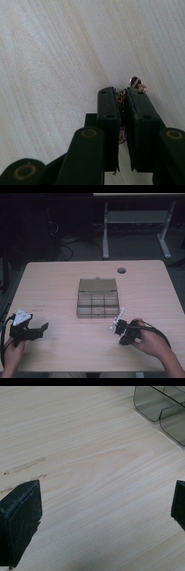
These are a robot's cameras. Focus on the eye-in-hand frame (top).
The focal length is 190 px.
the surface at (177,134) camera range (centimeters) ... 6.7
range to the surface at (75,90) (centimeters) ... 11.3
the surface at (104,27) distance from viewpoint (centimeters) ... 10.7
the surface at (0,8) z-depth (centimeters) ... 11.1
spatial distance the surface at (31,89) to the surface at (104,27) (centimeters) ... 5.5
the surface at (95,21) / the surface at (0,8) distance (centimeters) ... 5.5
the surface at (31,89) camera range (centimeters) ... 11.5
